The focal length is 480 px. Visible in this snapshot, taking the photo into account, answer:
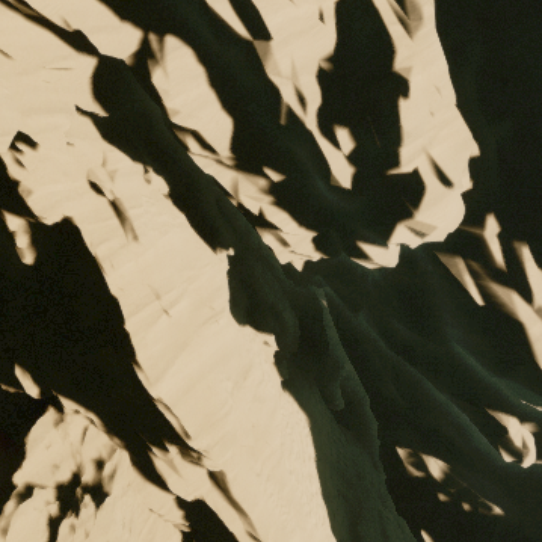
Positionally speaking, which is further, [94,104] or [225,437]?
[225,437]

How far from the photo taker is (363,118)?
11144mm

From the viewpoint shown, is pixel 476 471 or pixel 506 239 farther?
pixel 476 471

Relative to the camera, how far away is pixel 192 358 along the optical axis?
14175mm

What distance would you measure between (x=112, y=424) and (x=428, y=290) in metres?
11.5

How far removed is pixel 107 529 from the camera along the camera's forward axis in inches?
535

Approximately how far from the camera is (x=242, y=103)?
38.9 ft

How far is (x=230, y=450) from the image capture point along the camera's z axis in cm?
1466

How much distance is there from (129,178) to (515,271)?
1176cm

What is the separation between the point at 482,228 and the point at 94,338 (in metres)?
12.1

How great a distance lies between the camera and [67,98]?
10130 mm

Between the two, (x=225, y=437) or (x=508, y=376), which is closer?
(x=225, y=437)

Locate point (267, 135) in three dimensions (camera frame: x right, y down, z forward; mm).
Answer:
(-124, -3610, 12424)

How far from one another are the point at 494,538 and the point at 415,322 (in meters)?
8.17

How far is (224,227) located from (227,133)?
450 cm

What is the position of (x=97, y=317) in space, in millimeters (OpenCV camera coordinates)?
(-5032, 1298, 13595)

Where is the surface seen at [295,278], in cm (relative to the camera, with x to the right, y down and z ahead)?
(78, 16, 1888)

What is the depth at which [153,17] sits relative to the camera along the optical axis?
10174mm

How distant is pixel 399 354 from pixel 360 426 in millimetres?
10577

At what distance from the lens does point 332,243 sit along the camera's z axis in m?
16.1

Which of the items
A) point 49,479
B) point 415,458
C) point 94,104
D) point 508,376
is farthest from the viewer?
point 415,458

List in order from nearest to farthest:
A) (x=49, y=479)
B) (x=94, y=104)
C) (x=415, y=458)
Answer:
(x=94, y=104), (x=49, y=479), (x=415, y=458)

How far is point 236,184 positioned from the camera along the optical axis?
1340 centimetres
